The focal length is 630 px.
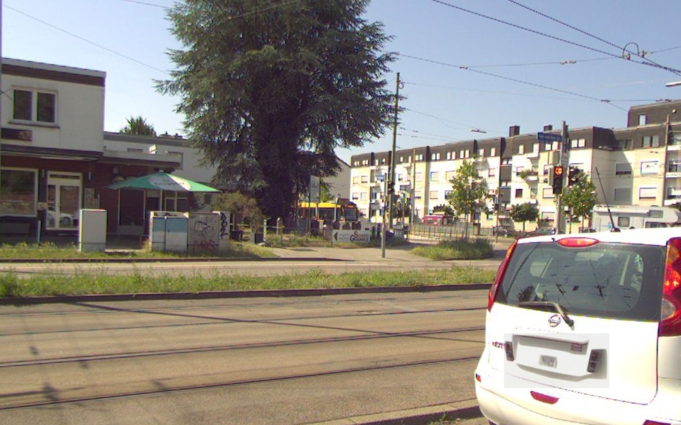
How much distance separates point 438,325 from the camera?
8.80 meters

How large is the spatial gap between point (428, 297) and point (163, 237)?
1309cm

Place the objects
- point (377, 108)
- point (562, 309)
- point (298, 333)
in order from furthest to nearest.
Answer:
1. point (377, 108)
2. point (298, 333)
3. point (562, 309)

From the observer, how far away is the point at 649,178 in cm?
6971

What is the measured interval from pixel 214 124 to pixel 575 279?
34.1 meters

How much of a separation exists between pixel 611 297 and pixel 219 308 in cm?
691

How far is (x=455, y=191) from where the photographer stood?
252 ft

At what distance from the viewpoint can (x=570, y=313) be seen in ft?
11.9

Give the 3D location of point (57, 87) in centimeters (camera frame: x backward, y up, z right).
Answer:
(-2567, 491, -1165)

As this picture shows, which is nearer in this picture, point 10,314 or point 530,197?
point 10,314

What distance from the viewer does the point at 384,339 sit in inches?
303

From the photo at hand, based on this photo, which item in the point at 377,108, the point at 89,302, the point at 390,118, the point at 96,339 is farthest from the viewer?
the point at 377,108

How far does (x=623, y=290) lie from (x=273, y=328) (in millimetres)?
5044

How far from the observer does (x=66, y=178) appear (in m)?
28.0

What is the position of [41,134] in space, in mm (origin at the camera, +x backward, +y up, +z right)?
(-25342, 3063, -12181)

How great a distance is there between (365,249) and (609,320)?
24.1 metres

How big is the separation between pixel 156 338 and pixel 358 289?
579 centimetres

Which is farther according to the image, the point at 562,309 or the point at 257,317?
the point at 257,317

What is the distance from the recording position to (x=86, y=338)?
710cm

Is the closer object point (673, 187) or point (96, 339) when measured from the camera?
point (96, 339)

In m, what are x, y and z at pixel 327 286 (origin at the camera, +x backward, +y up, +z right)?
(-12.37, -1.41, -0.27)

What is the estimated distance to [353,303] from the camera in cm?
1068

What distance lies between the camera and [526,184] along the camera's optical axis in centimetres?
8022
